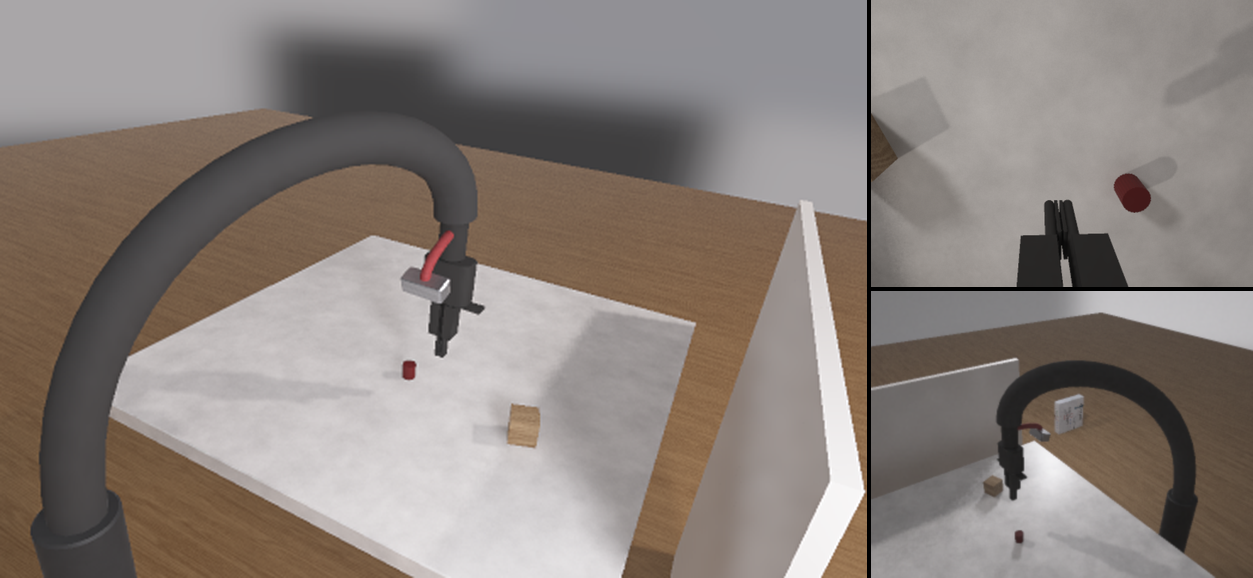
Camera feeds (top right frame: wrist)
depth at the cap at (1132, 193) ... 236 millimetres
range point (1197, 101) to the cap at (1132, 193) ... 89 millimetres
viewer distance to point (972, 219) ... 258 millimetres
